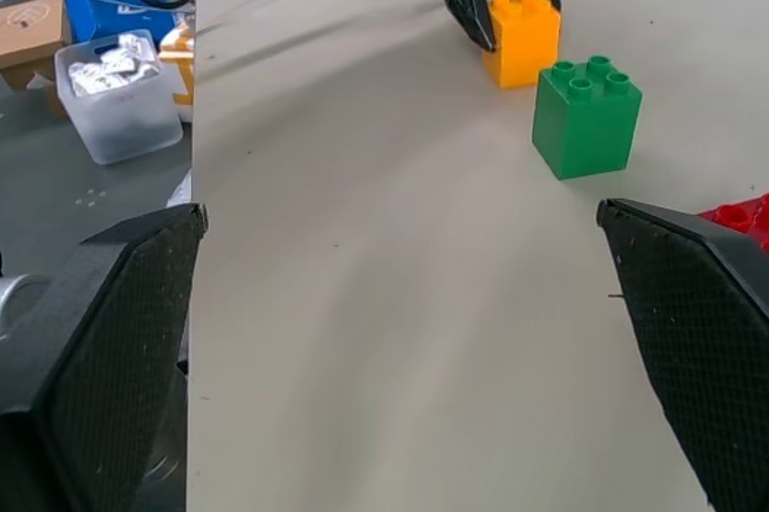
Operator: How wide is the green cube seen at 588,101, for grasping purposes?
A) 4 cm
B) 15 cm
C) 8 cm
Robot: A) 4 cm
